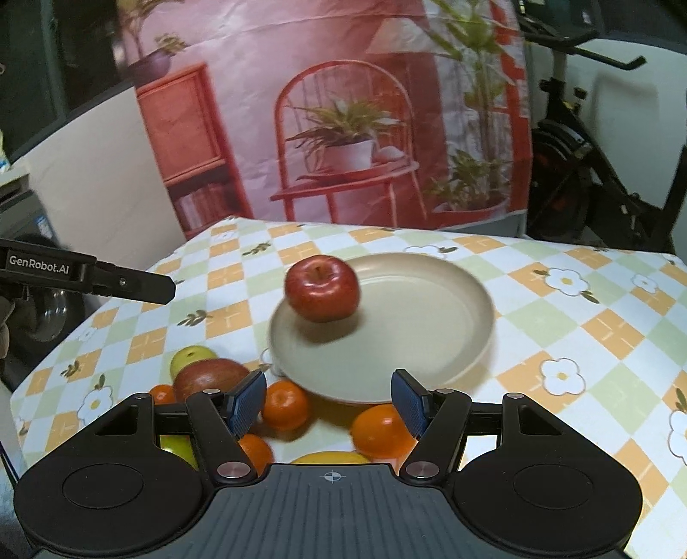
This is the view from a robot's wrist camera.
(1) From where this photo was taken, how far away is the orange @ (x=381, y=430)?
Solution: about 17.5cm
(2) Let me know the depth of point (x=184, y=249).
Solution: about 58.1cm
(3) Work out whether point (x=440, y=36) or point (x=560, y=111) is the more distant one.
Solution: point (x=560, y=111)
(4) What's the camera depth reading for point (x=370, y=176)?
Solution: about 91.3cm
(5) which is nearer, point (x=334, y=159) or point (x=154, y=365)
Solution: point (x=154, y=365)
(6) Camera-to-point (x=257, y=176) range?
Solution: about 83.6cm
